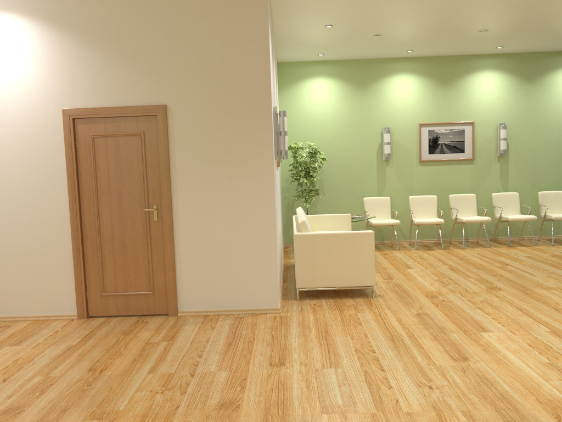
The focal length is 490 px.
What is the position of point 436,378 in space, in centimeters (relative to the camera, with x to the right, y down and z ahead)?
(106, 114, 332)

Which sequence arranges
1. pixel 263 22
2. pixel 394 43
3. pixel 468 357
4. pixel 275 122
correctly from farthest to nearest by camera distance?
1. pixel 394 43
2. pixel 275 122
3. pixel 263 22
4. pixel 468 357

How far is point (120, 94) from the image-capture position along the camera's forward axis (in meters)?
4.78

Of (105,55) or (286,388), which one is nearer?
(286,388)

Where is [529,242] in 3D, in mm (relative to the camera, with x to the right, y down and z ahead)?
(4378, 556, 8580)

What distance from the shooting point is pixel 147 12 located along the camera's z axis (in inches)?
185

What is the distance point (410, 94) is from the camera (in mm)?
8754

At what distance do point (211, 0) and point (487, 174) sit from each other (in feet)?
20.5

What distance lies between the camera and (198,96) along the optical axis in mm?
4771

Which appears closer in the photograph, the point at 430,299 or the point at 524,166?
the point at 430,299

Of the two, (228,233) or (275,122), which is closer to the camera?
(228,233)

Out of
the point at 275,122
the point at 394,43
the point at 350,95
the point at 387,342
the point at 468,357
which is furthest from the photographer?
the point at 350,95

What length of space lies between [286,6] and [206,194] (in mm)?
2527

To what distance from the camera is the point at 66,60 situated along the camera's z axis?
187 inches

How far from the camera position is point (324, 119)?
8.81 m

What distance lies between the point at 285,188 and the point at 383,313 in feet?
14.7

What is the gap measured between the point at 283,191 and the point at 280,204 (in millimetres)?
1782

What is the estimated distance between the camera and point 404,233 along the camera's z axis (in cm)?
897

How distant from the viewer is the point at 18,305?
4.99m

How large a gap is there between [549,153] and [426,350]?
6.57 metres

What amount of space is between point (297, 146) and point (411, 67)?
105 inches

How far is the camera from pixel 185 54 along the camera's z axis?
4.74m

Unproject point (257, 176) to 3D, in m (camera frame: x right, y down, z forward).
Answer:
(-0.23, -0.34, 4.83)
